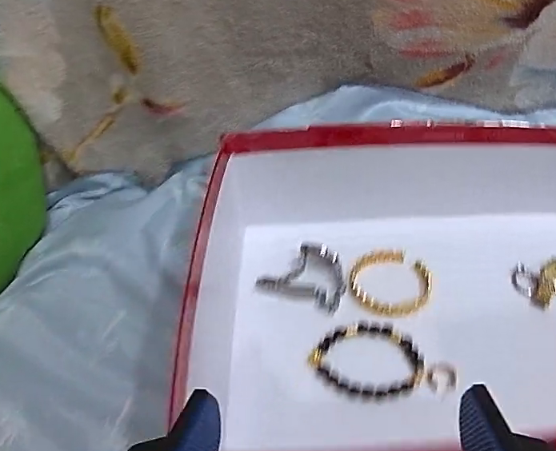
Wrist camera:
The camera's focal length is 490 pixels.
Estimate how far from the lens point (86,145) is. 46.4 centimeters
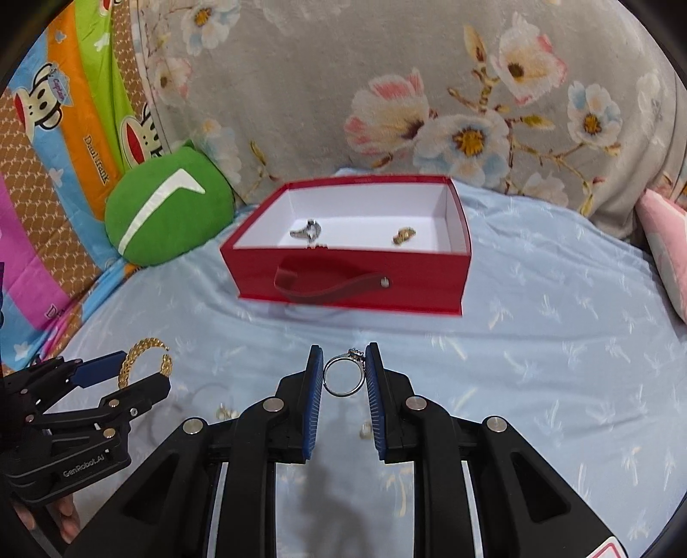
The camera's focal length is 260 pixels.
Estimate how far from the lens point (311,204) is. 52.8 centimeters
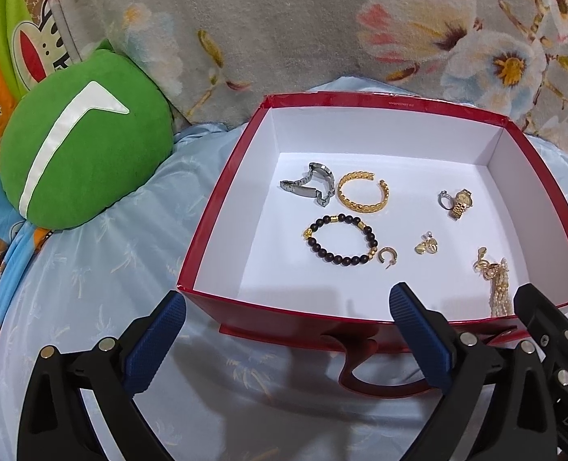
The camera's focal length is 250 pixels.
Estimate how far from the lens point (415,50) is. 24.7 centimeters
